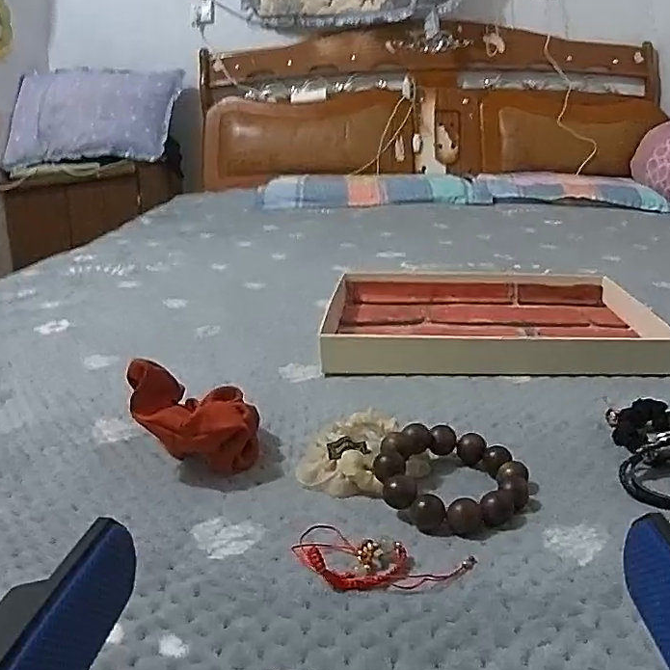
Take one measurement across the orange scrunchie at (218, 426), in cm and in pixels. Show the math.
Physical size ~ 8.5 cm
Edges: (131, 400), (258, 440)
Size in pixels = sqrt((258 - 131)**2 + (440 - 400)**2) = 133 px
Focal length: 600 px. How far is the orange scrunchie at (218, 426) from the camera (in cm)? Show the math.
Distance from the camera = focal length * physical size / size in pixels = 600 * 8.5 / 133 = 38.3 cm
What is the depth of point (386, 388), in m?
0.495
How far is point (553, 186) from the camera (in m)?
1.749
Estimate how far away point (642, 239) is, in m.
1.198
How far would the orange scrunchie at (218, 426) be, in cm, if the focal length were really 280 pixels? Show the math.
Distance from the camera = focal length * physical size / size in pixels = 280 * 8.5 / 133 = 17.9 cm
